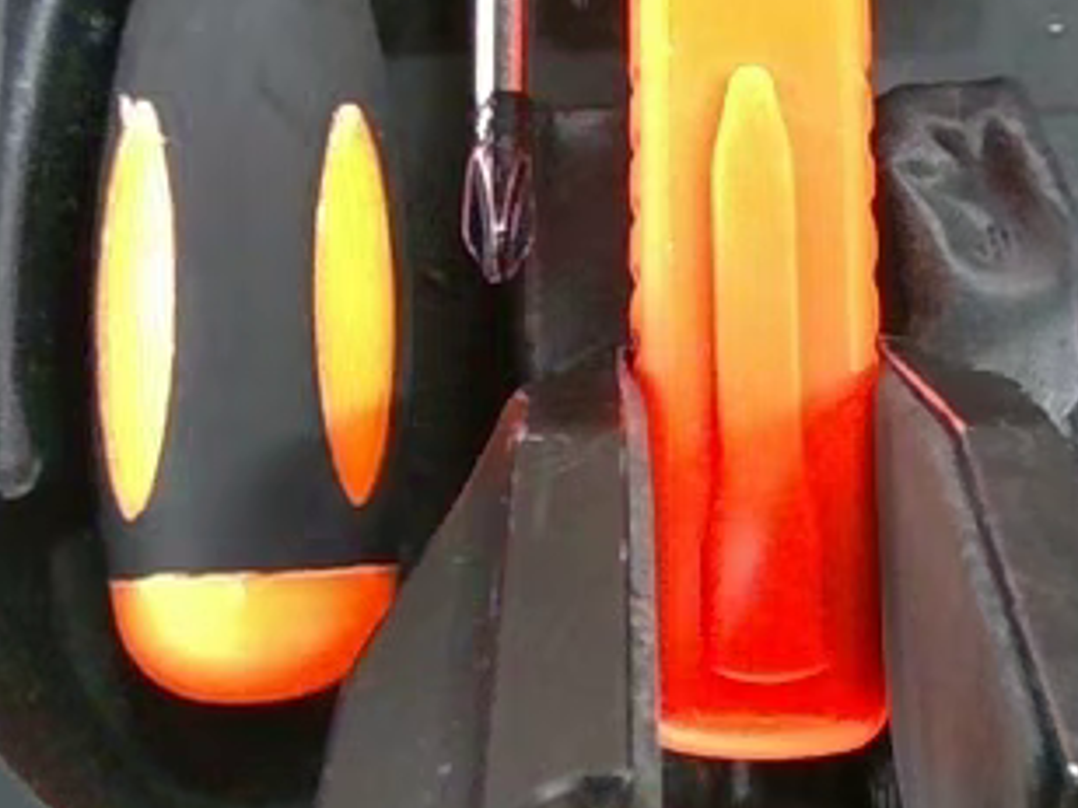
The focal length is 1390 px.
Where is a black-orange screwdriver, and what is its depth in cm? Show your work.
Location: (246, 281)
Endpoints: (117, 90), (386, 90)
Span in pixels = 386 - 117 = 269 px
Real span ≈ 2.1 cm
Distance from the camera = focal length · real span / span in pixels = 1390 · 2.1 / 269 = 10.9 cm
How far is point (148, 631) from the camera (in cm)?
10.2
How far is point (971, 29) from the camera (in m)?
0.13
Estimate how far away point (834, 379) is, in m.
0.09
